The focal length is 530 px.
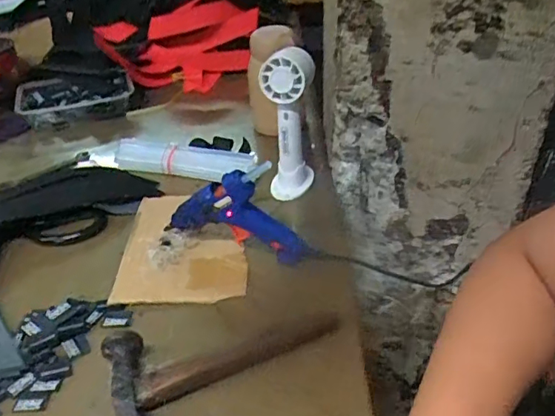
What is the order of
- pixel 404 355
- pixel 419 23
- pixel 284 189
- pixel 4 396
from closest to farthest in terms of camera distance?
pixel 4 396
pixel 419 23
pixel 284 189
pixel 404 355

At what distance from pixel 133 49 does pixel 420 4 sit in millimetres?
611

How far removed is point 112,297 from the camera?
500 mm

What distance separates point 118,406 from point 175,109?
0.583 meters

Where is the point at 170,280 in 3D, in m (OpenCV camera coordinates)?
(-0.104, 0.071, 0.515)

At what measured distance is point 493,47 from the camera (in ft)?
1.613

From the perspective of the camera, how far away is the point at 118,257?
1.854ft

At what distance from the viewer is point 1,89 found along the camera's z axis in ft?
2.978

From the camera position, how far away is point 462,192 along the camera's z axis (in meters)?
0.583

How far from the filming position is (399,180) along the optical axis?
0.573 metres

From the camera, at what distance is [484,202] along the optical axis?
59.5 centimetres

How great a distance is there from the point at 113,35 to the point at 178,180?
0.424 metres

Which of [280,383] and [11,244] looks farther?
[11,244]

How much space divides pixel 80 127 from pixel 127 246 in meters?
0.318

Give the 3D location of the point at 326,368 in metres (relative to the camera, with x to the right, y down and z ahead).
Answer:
(0.040, 0.130, 0.431)

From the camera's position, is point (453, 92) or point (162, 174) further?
point (162, 174)

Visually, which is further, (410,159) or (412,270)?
(412,270)

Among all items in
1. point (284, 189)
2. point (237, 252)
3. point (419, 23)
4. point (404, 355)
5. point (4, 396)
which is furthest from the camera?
point (404, 355)

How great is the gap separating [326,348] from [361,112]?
0.802 feet

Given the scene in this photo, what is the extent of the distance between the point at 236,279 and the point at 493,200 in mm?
303

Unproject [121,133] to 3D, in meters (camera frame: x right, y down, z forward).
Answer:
(-0.242, -0.115, 0.822)

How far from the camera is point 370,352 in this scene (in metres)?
0.743

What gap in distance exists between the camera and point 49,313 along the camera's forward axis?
47.9 centimetres
